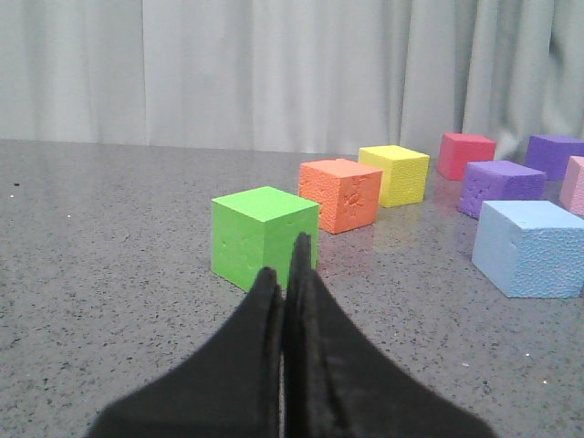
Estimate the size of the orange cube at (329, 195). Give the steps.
True size: about 8.3 cm
Endpoints: (298, 194), (377, 198)
Apparent size = sqrt((377 - 298)^2 + (198 - 194)^2) = 79 px
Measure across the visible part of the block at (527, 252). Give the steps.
True size: about 8.2 cm
Endpoints: (527, 201), (527, 297)
Apparent size = 297 - 201 = 96 px
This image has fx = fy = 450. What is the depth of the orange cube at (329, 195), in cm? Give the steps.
Distance = focal length * true size / apparent size = 450 * 8.3 / 79 = 47.3 cm
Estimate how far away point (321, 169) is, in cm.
45.1
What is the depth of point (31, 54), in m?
0.740
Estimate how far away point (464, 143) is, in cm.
64.8
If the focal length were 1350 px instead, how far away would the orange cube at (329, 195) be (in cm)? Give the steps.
Distance = focal length * true size / apparent size = 1350 * 8.3 / 79 = 141.8 cm
